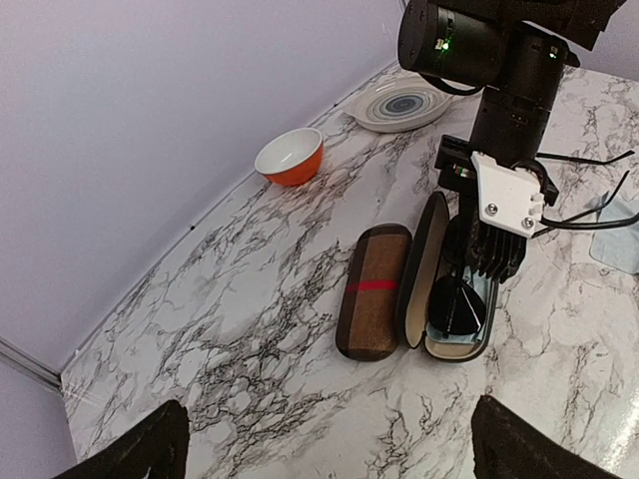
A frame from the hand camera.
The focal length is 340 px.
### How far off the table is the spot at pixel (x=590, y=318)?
Around 0.0 centimetres.

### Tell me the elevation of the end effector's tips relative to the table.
Around 20.2 centimetres.

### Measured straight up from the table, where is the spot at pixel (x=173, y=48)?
Around 27.6 centimetres.

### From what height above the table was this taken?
Around 30.0 centimetres.

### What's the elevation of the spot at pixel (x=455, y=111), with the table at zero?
Around 0.0 centimetres.

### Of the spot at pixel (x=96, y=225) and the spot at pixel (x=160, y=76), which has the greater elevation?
The spot at pixel (x=160, y=76).

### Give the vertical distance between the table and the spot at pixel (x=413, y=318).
Around 5.0 centimetres.

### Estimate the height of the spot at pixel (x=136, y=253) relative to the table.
Around 2.9 centimetres.

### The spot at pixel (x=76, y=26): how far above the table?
Around 40.9 centimetres.

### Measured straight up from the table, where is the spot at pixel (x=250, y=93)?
Around 11.9 centimetres.

